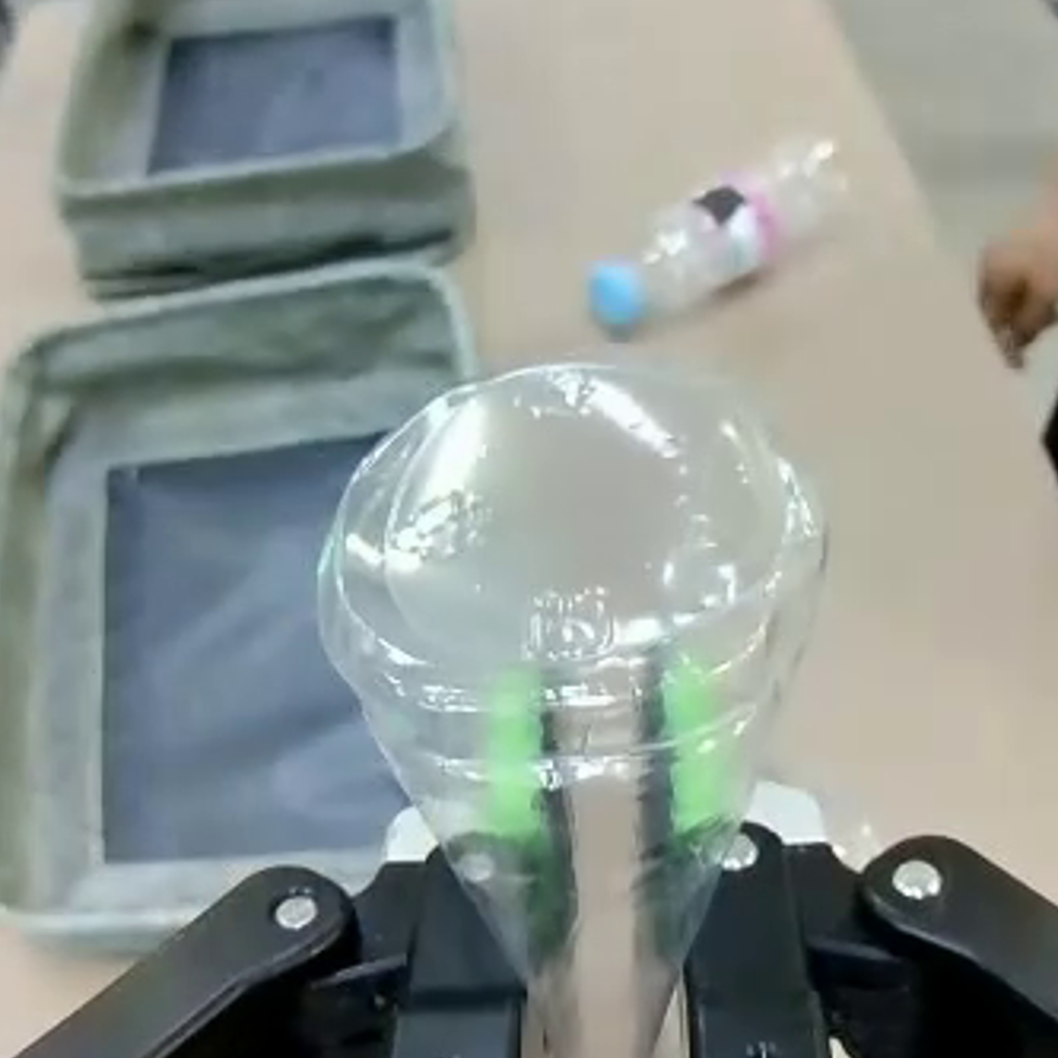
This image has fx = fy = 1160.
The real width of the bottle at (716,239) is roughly 5.1cm.
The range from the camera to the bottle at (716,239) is 59.3cm.
